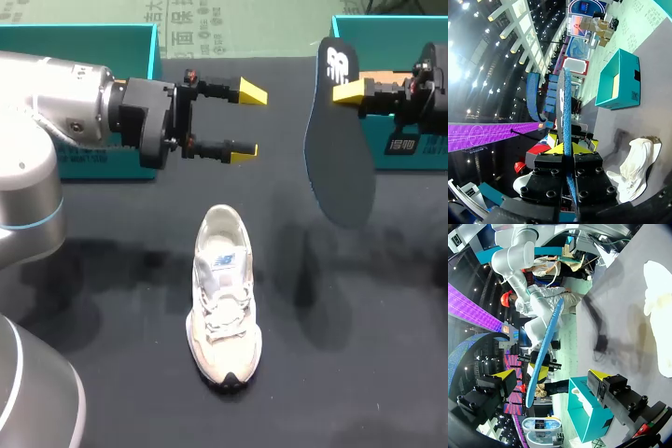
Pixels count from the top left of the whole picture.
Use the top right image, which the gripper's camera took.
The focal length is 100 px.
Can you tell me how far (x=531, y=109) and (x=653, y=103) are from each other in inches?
317.62

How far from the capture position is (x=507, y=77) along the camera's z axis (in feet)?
18.87

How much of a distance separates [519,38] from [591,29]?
4925mm

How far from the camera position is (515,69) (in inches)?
243.89

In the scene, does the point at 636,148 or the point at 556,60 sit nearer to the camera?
the point at 636,148

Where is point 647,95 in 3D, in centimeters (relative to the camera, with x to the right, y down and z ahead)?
(38.9, -6.8, 31.0)

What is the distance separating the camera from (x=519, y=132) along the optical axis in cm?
781.2

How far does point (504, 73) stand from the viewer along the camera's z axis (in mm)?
5450

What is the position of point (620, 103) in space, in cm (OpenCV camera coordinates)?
(32.0, -4.1, 45.6)

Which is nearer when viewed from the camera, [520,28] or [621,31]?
[621,31]

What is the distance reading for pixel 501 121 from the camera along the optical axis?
6371mm

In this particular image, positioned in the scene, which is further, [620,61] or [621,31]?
[621,31]

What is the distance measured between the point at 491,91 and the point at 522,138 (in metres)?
4.45

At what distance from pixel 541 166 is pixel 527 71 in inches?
325.30

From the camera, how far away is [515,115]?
7.68m

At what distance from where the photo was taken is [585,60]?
6.67 m

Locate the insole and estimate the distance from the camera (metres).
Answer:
(564,102), 0.095 metres

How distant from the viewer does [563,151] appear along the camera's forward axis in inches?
3.81
